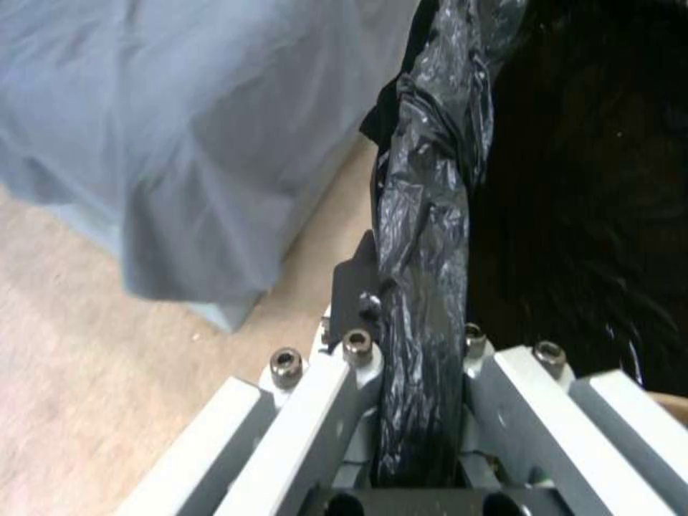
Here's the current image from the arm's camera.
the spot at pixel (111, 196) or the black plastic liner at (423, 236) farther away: the spot at pixel (111, 196)
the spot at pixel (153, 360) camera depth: 52.5cm
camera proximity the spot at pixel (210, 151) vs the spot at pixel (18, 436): the spot at pixel (210, 151)
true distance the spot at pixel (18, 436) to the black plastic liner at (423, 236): 65.9cm
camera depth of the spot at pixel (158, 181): 31.3cm
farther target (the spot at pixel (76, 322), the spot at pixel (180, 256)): the spot at pixel (76, 322)
